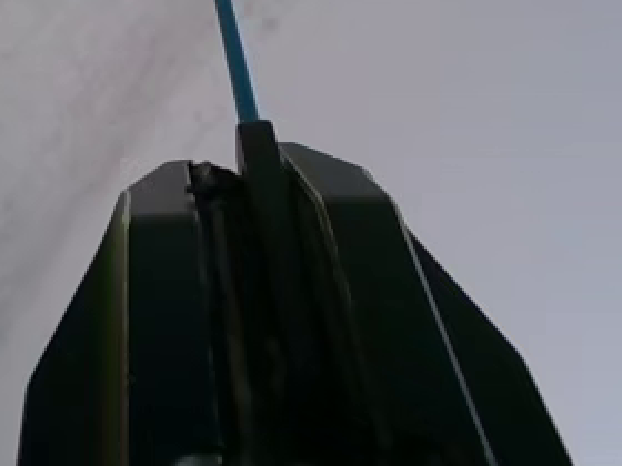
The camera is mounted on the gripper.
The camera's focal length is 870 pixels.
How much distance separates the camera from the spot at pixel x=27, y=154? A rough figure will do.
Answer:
72 centimeters
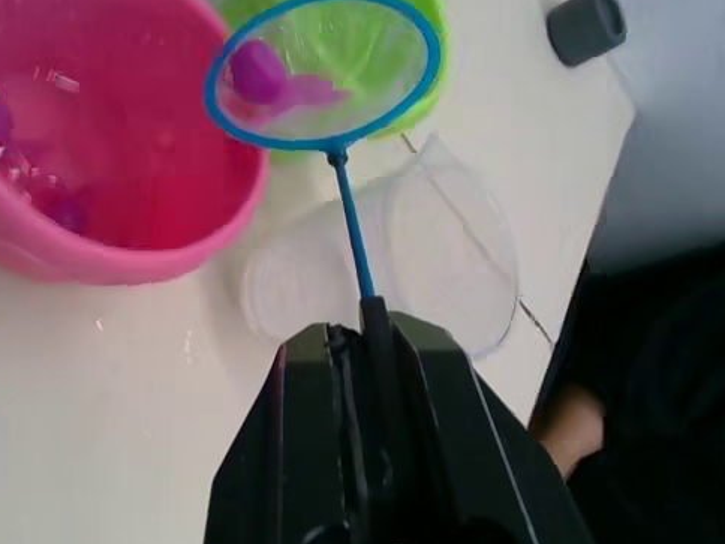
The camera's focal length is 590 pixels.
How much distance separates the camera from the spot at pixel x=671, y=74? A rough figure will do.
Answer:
70 centimeters
